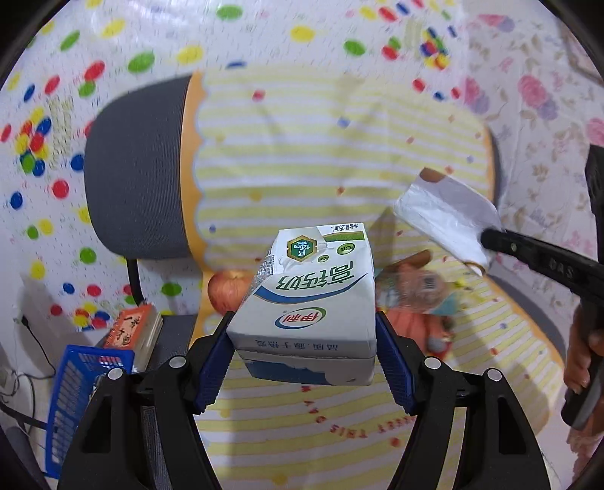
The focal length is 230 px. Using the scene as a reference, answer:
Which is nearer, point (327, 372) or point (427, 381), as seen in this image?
point (427, 381)

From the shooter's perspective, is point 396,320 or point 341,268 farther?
point 396,320

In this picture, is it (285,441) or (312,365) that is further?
(285,441)

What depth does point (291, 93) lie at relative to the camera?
0.251m

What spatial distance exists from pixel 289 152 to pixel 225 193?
0.096 meters

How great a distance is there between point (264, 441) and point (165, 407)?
18.1cm

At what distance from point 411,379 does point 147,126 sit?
37.0 cm

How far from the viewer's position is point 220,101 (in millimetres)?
241

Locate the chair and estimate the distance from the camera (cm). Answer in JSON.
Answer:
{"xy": [136, 189], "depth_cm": 24.9}

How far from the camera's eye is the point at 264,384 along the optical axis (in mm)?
228

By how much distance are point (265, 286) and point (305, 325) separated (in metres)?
0.042

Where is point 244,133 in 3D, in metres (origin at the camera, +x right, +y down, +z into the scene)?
(-0.074, -0.155, 0.257)

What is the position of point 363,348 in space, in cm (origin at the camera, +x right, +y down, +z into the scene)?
(2.3, 3.6, 8.3)

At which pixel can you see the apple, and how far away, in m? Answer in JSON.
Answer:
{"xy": [225, 290], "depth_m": 0.295}

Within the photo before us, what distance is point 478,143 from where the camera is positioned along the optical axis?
0.342 meters

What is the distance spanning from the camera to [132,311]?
0.274 m

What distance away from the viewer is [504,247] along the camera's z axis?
0.142m

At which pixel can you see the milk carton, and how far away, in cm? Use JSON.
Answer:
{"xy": [308, 298], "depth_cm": 11.0}

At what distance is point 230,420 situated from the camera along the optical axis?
7.32 inches

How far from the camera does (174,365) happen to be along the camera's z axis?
6.7 centimetres
